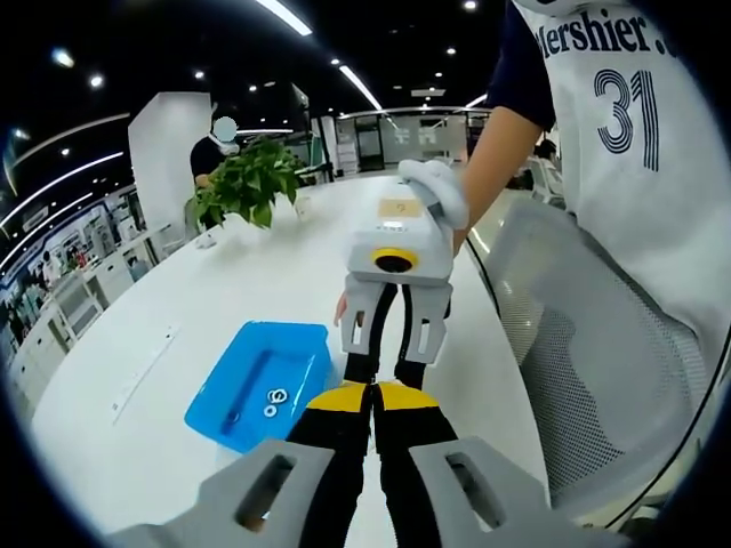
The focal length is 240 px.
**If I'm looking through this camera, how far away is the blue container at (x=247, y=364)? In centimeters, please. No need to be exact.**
27 cm

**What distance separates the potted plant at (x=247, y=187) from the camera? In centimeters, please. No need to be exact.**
58 cm

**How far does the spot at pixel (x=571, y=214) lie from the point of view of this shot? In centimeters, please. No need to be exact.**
24 cm

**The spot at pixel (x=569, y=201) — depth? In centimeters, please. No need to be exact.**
23 cm

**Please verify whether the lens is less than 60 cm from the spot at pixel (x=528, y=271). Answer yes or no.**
yes

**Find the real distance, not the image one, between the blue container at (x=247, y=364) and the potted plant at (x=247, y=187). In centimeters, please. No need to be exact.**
51 cm

